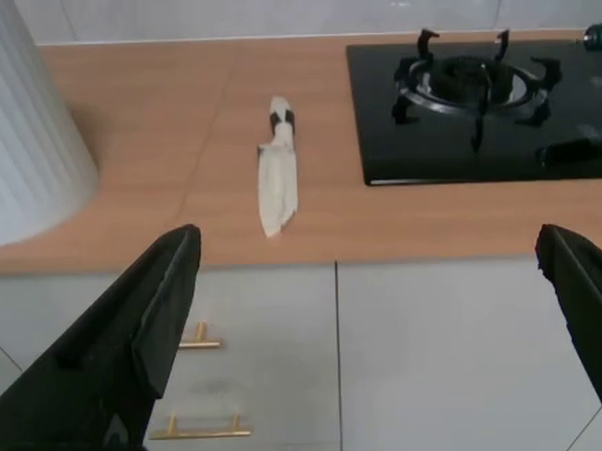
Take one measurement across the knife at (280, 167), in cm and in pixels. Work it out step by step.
Actual size ≈ 4.2 cm
Edges: (259, 167), (296, 167)
Apparent size = 296 - 259 = 37 px
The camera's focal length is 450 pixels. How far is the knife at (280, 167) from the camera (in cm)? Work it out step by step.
Depth = focal length · actual size / apparent size = 450 · 4.2 / 37 = 51.1 cm
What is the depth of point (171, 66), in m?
0.721
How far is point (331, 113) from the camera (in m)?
0.600
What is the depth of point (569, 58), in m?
0.719
